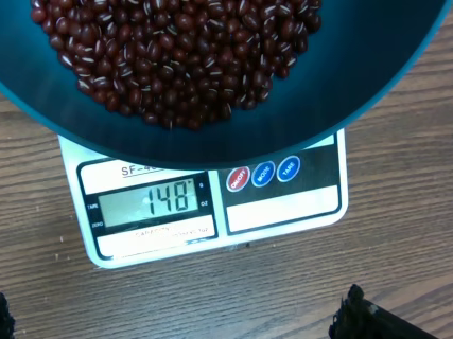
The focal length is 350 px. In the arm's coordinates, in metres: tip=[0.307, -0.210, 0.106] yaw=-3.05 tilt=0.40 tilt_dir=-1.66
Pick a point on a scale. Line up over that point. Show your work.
Scale: at (156, 213)
Going straight down, the gripper lands at: (165, 239)
Offset right in the picture ≈ -0.005 m
Offset up in the picture ≈ 0.015 m
Picture right, in the arm's axes = (cos(yaw), sin(yaw)) = (cos(-3.05), sin(-3.05)) = (-0.996, -0.091)
Picture up, in the arm's axes = (-sin(yaw), cos(yaw)) = (0.091, -0.996)
Move = offset right · picture right + offset up · picture up = -0.005 · (-0.996, -0.091) + 0.015 · (0.091, -0.996) = (0.006, -0.014) m
Goal = tip + move = (0.307, -0.210) + (0.006, -0.014) = (0.313, -0.224) m
Length of the move = √(0.006² + (-0.014)²) = 0.015 m
Lined up before the move (within 0.02 m)? 0.015 < 0.02, so yes
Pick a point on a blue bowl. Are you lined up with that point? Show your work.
Blue bowl: at (371, 40)
Going straight down, the gripper lands at: (165, 239)
Offset right in the picture ≈ 0.072 m
Offset up in the picture ≈ 0.088 m
Picture right, in the arm's axes = (cos(yaw), sin(yaw)) = (cos(-3.05), sin(-3.05)) = (-0.996, -0.091)
Picture up, in the arm's axes = (-sin(yaw), cos(yaw)) = (0.091, -0.996)
Move = offset right · picture right + offset up · picture up = 0.072 · (-0.996, -0.091) + 0.088 · (0.091, -0.996) = (-0.064, -0.094) m
Goal = tip + move = (0.307, -0.210) + (-0.064, -0.094) = (0.243, -0.304) m
Length of the move = √((-0.064)² + (-0.094)²) = 0.114 m
Lined up (within 0.02 m)? 0.114 ≥ 0.02, so no
